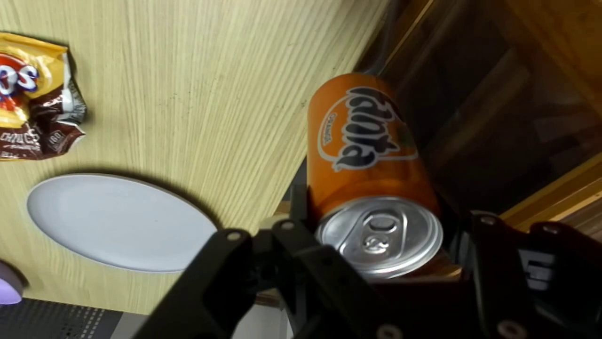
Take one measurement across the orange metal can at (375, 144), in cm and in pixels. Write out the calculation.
Real span ≈ 5.2 cm
Edge pixels: (308, 147), (413, 143)
Apparent span = sqrt((413 - 308)^2 + (147 - 143)^2) = 105 px
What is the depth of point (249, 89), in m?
0.333
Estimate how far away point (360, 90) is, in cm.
18.6
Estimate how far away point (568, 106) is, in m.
0.422
